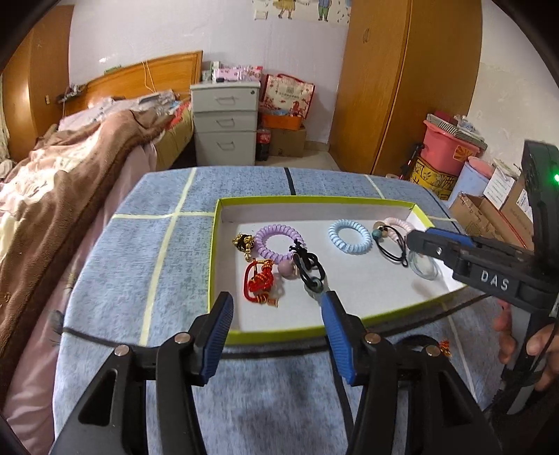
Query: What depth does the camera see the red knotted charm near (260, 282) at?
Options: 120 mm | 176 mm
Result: 176 mm
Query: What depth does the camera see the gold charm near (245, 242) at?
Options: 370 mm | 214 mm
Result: 214 mm
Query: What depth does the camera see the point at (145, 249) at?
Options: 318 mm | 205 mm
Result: 205 mm
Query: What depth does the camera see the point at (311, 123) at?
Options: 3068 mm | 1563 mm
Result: 1563 mm
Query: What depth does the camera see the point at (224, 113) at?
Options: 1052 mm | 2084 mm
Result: 1052 mm
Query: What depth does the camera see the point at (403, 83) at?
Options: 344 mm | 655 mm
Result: 655 mm
